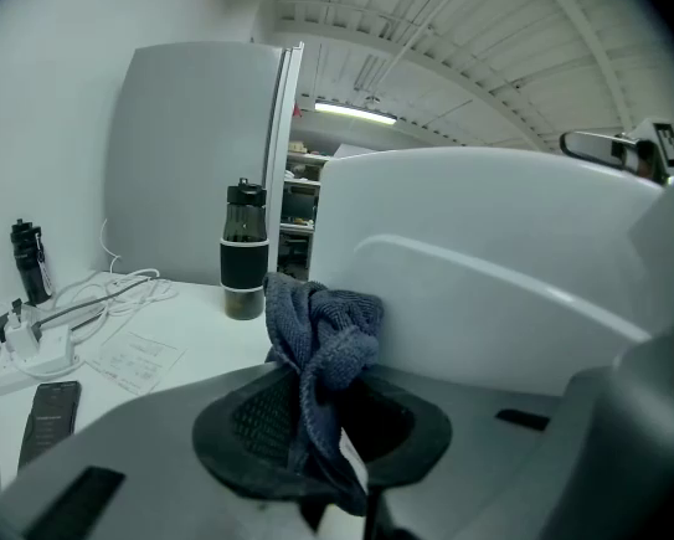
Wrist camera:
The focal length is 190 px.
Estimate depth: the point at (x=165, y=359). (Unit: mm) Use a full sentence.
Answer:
The distance between the lens and the point at (x=165, y=359) is 194 millimetres.
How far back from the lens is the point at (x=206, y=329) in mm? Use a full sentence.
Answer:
The point at (x=206, y=329) has a depth from the camera of 284 millimetres.
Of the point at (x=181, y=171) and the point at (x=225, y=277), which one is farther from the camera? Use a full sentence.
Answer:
Between the point at (x=225, y=277) and the point at (x=181, y=171), the greater distance from the camera belongs to the point at (x=181, y=171).
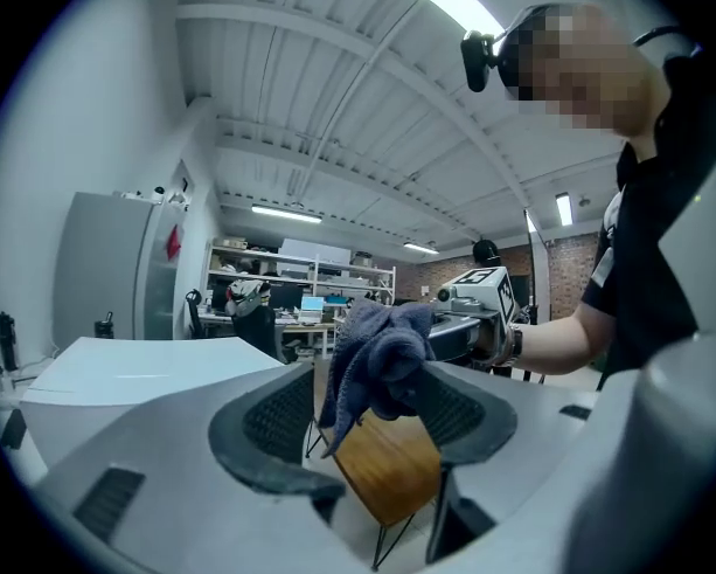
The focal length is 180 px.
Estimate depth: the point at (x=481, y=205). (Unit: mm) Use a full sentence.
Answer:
The distance between the lens and the point at (x=481, y=205) is 2530 millimetres.
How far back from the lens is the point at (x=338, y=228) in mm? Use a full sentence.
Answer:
The point at (x=338, y=228) has a depth from the camera of 3891 millimetres.
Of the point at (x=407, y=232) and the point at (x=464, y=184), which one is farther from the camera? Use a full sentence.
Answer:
Between the point at (x=464, y=184) and the point at (x=407, y=232), the greater distance from the camera belongs to the point at (x=407, y=232).
